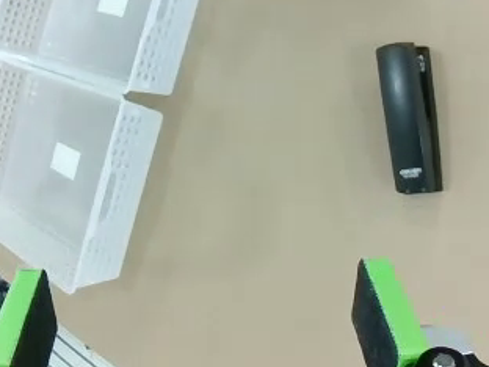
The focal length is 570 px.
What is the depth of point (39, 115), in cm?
74.5
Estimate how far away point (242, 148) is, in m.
0.546
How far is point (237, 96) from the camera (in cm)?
55.8
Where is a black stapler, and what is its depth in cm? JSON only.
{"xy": [405, 61], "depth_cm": 40.6}
